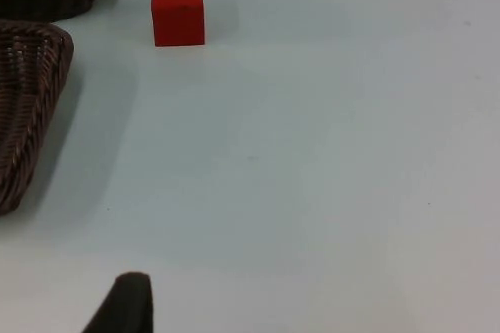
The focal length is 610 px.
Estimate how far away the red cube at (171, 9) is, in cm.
56.3
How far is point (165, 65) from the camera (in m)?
0.576
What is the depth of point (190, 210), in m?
0.469
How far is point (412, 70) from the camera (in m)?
0.552
